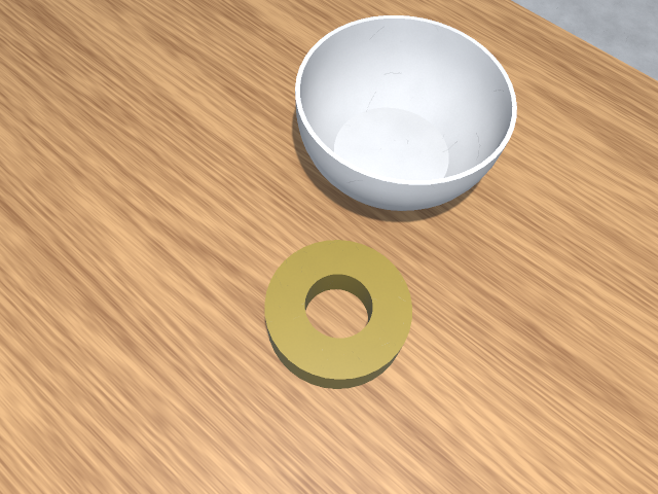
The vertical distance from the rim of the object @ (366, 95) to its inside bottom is 4.9cm.
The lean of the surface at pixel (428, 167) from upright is 90°.
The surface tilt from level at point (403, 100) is 44°.
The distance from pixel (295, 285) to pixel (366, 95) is 13.6cm.
